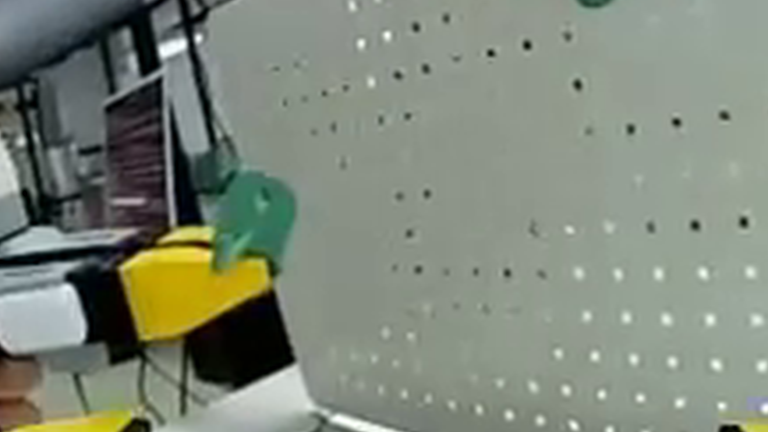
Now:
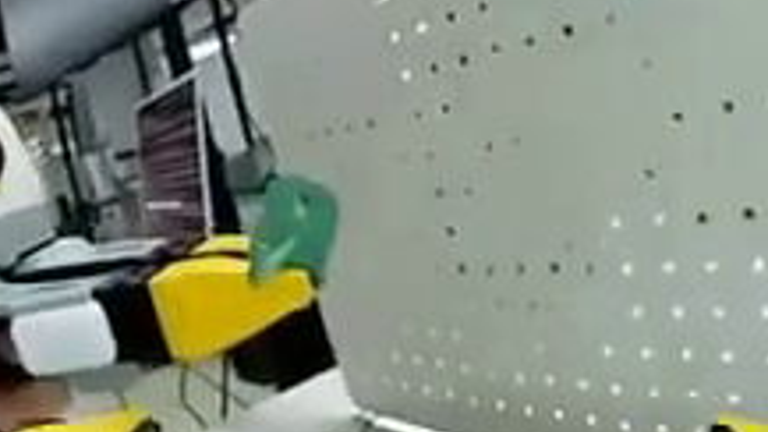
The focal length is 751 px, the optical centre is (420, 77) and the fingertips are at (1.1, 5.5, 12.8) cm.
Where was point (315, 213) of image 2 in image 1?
[275, 207]
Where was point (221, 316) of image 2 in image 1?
[185, 302]
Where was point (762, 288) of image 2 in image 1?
[707, 297]
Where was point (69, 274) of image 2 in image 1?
[42, 259]
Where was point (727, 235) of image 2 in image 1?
[674, 244]
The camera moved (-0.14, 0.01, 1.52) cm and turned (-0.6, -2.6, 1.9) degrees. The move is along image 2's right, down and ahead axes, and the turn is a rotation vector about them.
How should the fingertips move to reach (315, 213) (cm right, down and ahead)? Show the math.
Same point in image 1: (275, 207)
Lens distortion: too large to triangulate
Depth by eye ~ 22.5 cm
Right of the camera = (x - centre x) * depth / focal length = (315 - 420) * 22.5 / 751 = -3.1 cm
Down from the camera = (y - centre y) * depth / focal length = (213 - 77) * 22.5 / 751 = 4.1 cm
From the fingertips = (right, down, depth) - fingertips = (-3.1, 4.1, 22.5) - (1.1, 5.5, 12.8) = (-4.2, -1.4, 9.7) cm
Between the fingers? no
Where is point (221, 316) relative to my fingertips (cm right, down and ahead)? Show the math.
Same point in image 1: (185, 302)
Lens distortion: too large to triangulate
Depth by eye ~ 21.1 cm
Right of the camera ~ -6.0 cm
Down from the camera ~ 7.2 cm
From the fingertips = (right, down, depth) - fingertips = (-6.0, 7.2, 21.1) - (1.1, 5.5, 12.8) = (-7.1, 1.7, 8.3) cm
Between the fingers? no
